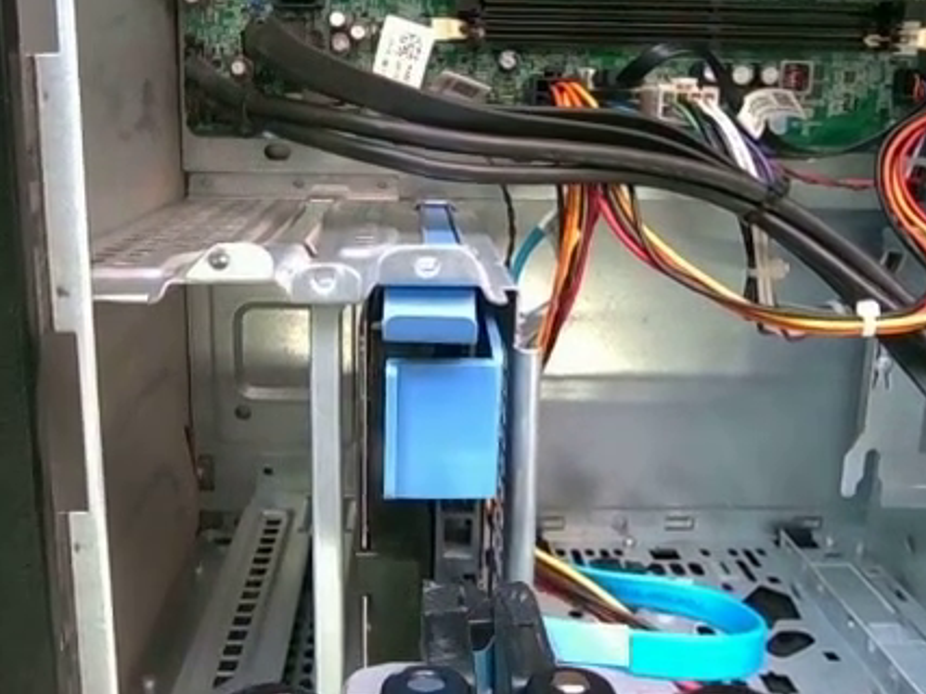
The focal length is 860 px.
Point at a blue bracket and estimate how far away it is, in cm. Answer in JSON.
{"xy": [441, 413], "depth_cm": 15.6}
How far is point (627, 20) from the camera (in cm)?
27.5
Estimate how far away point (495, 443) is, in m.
0.16
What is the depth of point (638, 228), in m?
0.23
